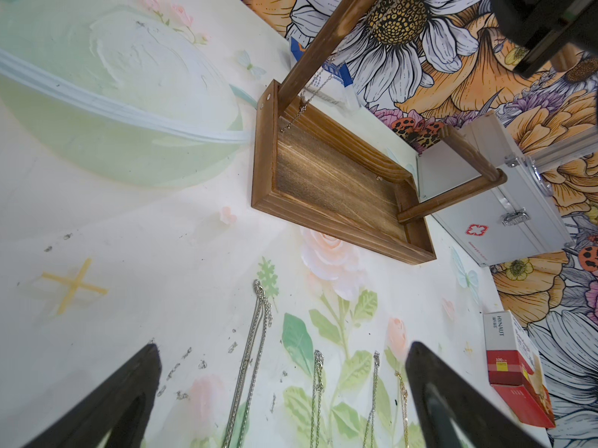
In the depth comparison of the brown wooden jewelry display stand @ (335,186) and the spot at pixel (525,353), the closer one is the brown wooden jewelry display stand @ (335,186).
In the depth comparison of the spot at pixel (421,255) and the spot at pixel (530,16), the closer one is the spot at pixel (530,16).
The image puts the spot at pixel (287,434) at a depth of 198 mm.
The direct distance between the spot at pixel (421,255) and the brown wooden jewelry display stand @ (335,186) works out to 163 mm.
